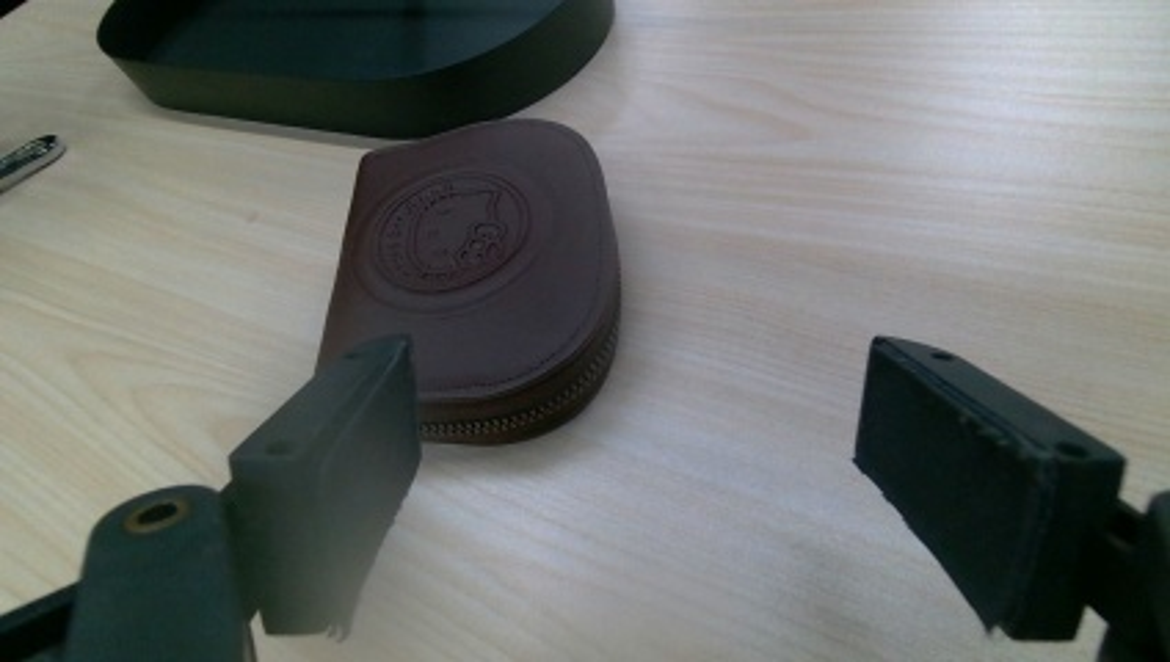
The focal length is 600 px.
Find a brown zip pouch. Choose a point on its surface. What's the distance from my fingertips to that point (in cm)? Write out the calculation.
Where the fingertips would meet: at (631, 365), depth ≈ 11.2 cm
Brown zip pouch: at (476, 268), depth ≈ 16.9 cm
Forward = object depth − fingertip depth = 16.9 − 11.2 = 5.7 cm
Right of the fingertips ≈ -3.9 cm
Down from the fingertips ≈ -2.4 cm
Distance = √(forward² + right² + down²) = √(5.7² + (-3.9)² + (-2.4)²) = 7.3 cm
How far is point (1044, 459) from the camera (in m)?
0.062
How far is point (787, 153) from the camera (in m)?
0.208
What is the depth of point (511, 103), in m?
0.248
